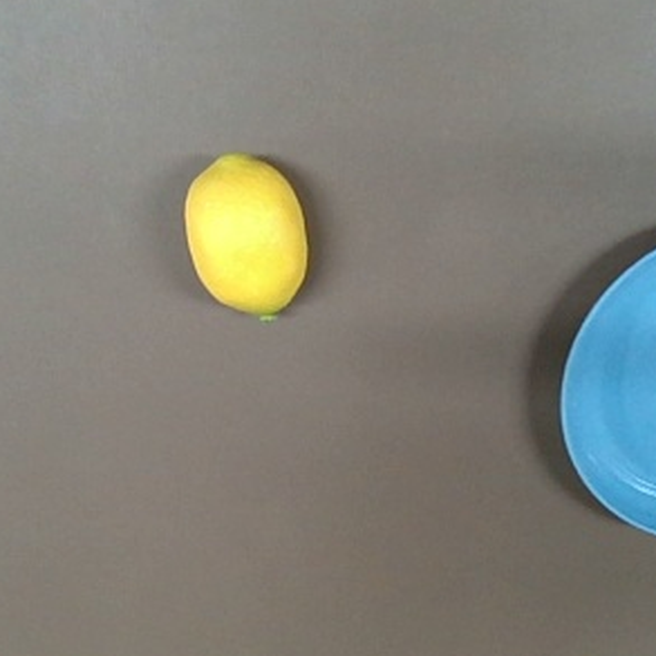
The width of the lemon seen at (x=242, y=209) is 0.060 m.
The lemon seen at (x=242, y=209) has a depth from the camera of 0.438 m.
